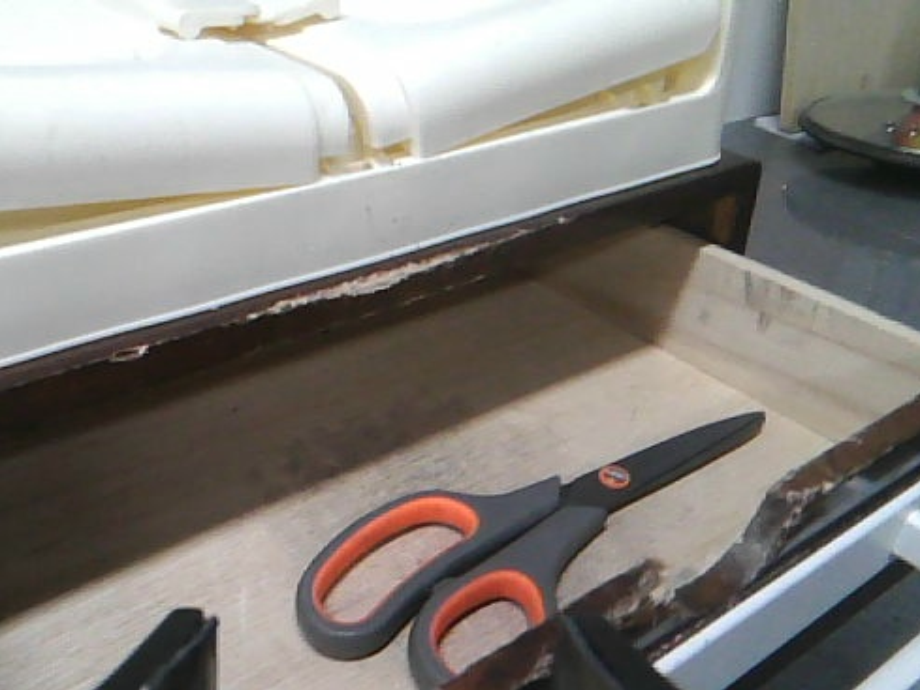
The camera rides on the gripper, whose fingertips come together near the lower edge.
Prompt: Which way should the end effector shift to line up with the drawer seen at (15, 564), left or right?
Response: Left.

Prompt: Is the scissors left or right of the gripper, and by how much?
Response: 4.7 cm to the right.

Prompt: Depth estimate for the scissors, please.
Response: Around 30.9 cm.

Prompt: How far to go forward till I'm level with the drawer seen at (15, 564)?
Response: Around 16.4 cm.

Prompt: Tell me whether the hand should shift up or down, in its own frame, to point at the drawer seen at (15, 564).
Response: Down.

